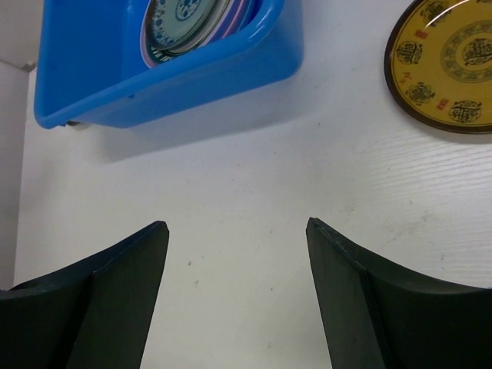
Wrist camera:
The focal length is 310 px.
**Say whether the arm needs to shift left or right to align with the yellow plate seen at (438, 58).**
right

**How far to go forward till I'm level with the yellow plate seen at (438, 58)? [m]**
0.181 m

